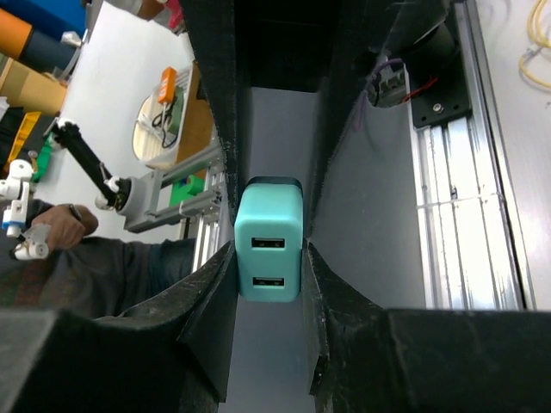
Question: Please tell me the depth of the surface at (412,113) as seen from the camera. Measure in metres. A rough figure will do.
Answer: Somewhere near 0.46 metres.

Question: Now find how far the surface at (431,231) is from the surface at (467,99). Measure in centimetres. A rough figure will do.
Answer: The distance is about 17 centimetres.

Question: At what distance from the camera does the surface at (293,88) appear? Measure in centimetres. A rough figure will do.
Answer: I'd estimate 18 centimetres.

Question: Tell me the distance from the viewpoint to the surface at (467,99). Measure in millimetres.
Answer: 409 millimetres, roughly.

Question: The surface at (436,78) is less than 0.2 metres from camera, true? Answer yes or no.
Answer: no

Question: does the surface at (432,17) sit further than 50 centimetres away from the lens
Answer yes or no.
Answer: no

